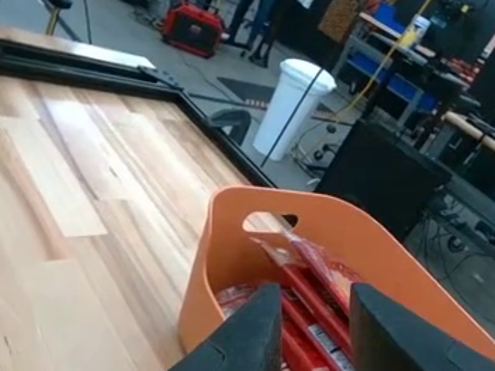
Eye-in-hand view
<question>Tell me which way, left or right, the TCP should go for the orange basket at [231, 263]. Use a full sentence.</question>
<answer>Horizontally, the orange basket at [231, 263] is offset from the gripper to the left.</answer>
<question>How far ahead of the fingertips, in the direction they point, is the orange basket at [231, 263]? Use a full sentence.</question>
<answer>The approach depth from the fingertips to the orange basket at [231, 263] is about 9.8 in.</answer>
